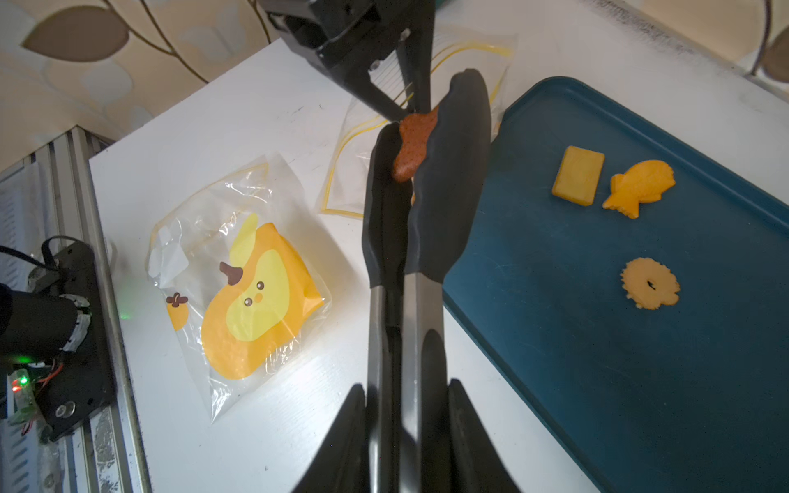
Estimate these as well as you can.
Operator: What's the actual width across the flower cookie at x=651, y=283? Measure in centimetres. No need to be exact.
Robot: About 4 cm.
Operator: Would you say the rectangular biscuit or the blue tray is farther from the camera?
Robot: The rectangular biscuit.
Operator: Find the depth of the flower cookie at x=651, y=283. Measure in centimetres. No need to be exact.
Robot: About 23 cm.
